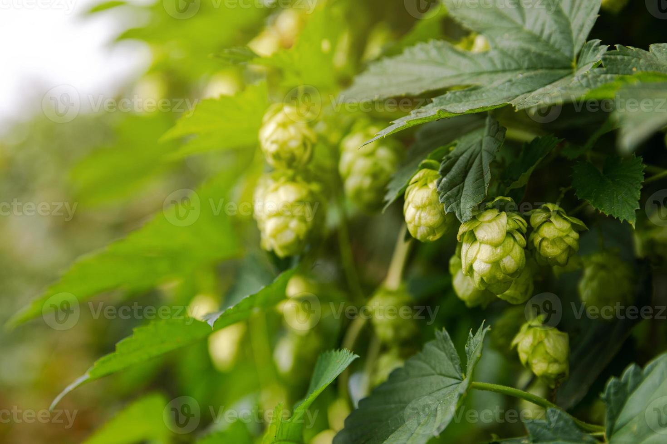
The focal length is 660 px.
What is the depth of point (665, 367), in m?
0.202
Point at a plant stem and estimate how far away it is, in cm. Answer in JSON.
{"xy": [533, 401], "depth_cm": 22.8}
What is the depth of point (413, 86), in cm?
26.3
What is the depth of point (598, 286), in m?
0.261
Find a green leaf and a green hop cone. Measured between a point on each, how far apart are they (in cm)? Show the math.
Green leaf: at (177, 333), depth ≈ 27.0 cm
Green hop cone: at (493, 248), depth ≈ 21.1 cm
Offset across the image ≈ 12.0 cm
Depth offset = 27.0 − 21.1 = 5.9 cm
Distance = √(offset across the image² + depth offset²) = √(12.0² + 5.9²) = 13.4 cm
